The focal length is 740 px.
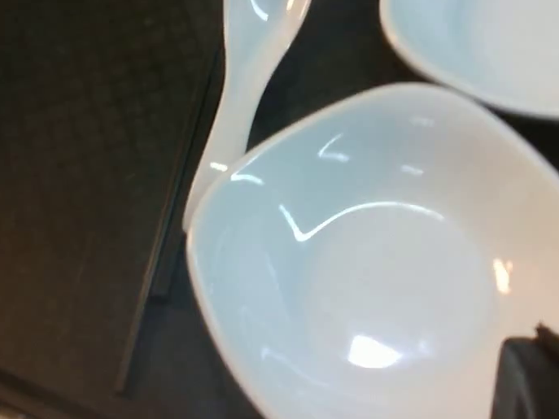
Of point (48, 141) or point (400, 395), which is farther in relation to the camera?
point (48, 141)

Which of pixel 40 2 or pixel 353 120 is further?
pixel 40 2

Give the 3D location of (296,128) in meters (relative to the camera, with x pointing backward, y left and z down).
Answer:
(-0.268, -0.006, -0.029)

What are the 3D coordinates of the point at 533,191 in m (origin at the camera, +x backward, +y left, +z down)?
(-0.251, -0.086, -0.006)

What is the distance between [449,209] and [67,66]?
0.181m

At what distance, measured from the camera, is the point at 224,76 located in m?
0.323

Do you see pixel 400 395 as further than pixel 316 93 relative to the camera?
No

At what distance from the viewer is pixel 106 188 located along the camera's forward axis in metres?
0.304

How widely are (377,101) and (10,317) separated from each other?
0.527 ft

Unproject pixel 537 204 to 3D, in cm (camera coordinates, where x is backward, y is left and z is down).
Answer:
(-25.0, -8.7, -0.2)

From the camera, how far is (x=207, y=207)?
0.821 ft

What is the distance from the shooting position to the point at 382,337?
0.260 m

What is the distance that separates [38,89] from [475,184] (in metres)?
0.194

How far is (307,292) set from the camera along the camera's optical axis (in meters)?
0.269

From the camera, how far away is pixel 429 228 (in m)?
0.275

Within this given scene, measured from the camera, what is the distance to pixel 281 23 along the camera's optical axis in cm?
32.6

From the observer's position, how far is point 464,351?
0.253 m

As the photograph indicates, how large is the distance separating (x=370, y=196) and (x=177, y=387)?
10.0 cm

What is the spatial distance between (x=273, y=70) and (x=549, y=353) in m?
0.233

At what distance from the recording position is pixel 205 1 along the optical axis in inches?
13.51

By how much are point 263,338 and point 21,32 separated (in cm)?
19.6
